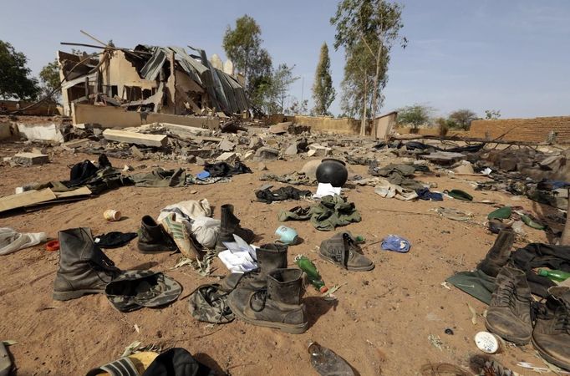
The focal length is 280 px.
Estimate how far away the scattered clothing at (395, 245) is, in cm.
337.7
